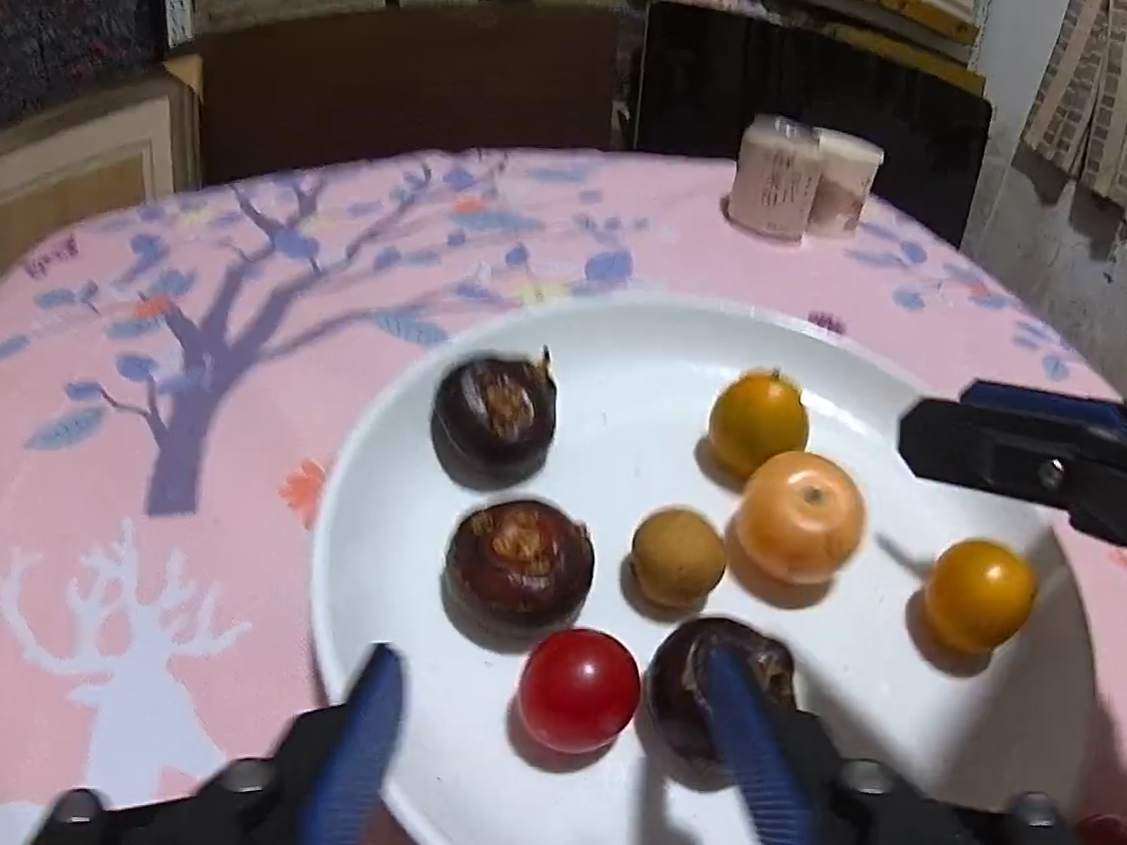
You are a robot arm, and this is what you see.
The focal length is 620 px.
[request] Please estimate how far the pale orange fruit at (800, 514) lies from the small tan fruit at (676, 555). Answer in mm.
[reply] Estimated: 43 mm.
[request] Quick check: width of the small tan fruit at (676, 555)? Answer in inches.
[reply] About 1.1 in across.
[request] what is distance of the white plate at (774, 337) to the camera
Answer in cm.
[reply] Somewhere near 25.6 cm.
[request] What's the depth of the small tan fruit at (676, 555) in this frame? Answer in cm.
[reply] Roughly 16.7 cm.
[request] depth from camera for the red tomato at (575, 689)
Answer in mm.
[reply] Around 135 mm.
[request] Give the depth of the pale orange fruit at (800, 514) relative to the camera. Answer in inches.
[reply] About 6.9 in from the camera.
